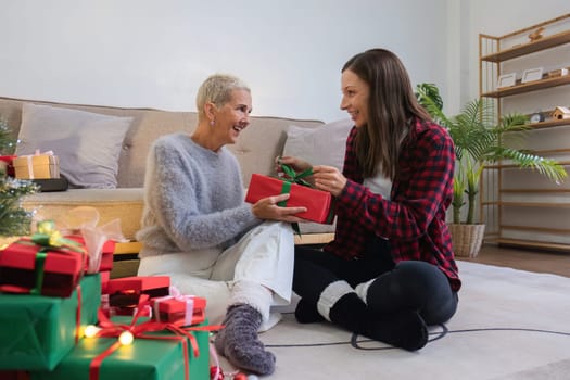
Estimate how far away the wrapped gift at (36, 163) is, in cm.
183.8
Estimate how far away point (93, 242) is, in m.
0.801
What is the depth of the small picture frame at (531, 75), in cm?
364.5
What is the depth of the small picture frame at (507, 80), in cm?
382.8
